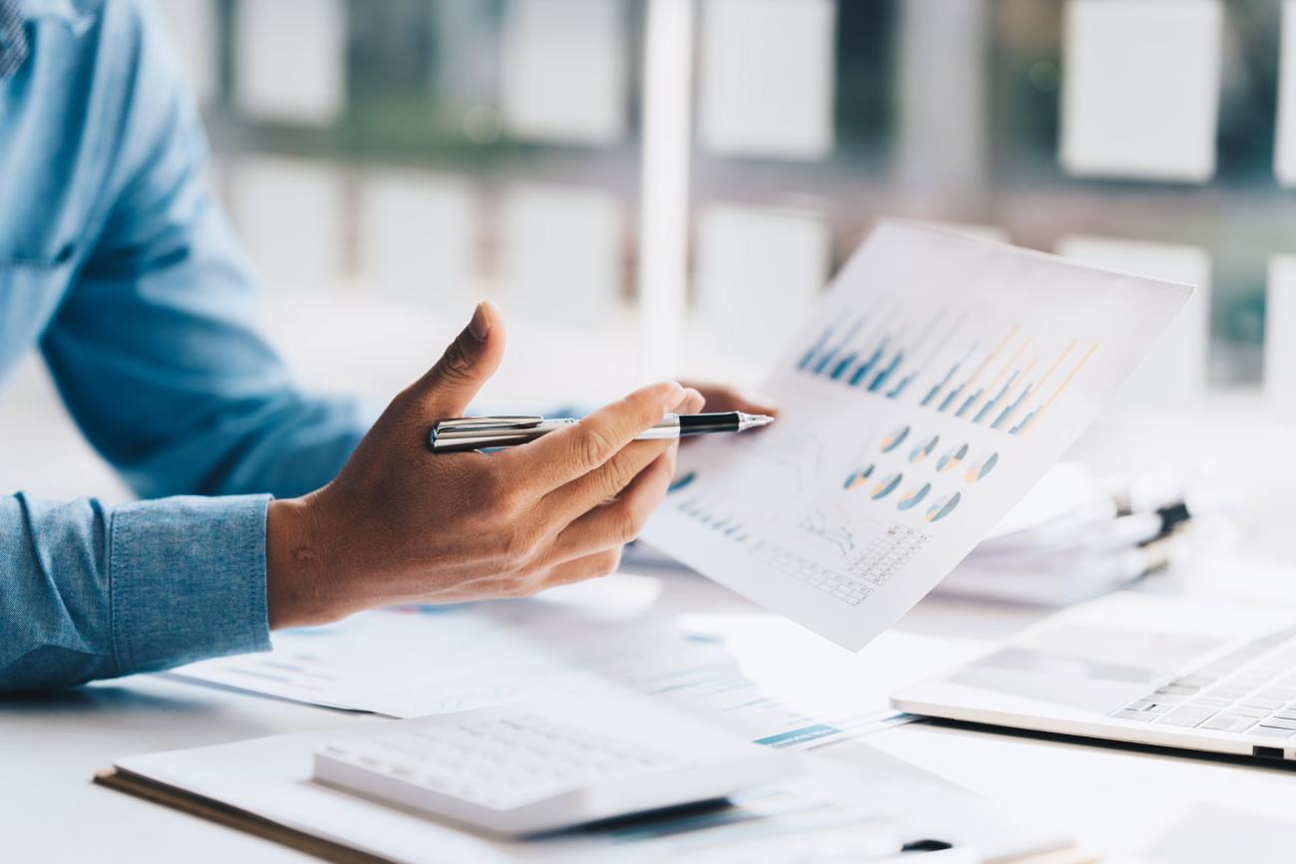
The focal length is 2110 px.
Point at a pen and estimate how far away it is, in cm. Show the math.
Position in the image: (542, 427)
Endpoints: (428, 434), (773, 422)
Span in the image = √((773 − 428)² + (434 − 422)²) = 345 px
Actual span ≈ 13.2 cm
Depth = focal length × actual span ÷ span in the image = 2110 × 13.2 ÷ 345 = 80.7 cm
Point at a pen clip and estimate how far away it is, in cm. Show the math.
Position in the image: (487, 424)
Endpoints: (432, 428), (543, 420)
Span in the image = √((543 − 432)² + (428 − 420)²) = 111 px
Actual span ≈ 4.2 cm
Depth = focal length × actual span ÷ span in the image = 2110 × 4.2 ÷ 111 = 79.8 cm
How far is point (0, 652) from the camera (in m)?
0.805
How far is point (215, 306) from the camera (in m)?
1.151
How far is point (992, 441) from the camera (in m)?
0.858
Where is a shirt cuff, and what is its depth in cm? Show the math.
Position in the image: (186, 580)
Endpoints: (130, 674), (233, 496)
Span in the image = √((233 − 130)² + (674 − 496)²) = 206 px
Actual span ≈ 7.9 cm
Depth = focal length × actual span ÷ span in the image = 2110 × 7.9 ÷ 206 = 80.9 cm
